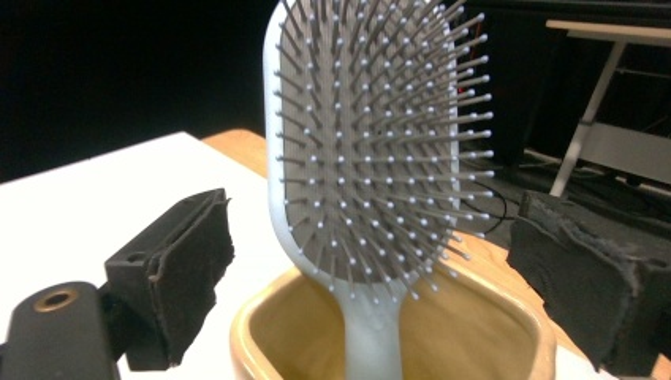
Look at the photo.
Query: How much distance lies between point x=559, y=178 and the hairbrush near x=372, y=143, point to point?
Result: The Euclidean distance from point x=559, y=178 to the hairbrush near x=372, y=143 measures 1.577 metres.
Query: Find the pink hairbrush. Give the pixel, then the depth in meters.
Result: The camera can't see the pink hairbrush from here.
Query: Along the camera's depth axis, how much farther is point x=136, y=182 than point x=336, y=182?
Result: The distance from the camera to point x=136, y=182 exceeds that to point x=336, y=182 by 0.286 metres.
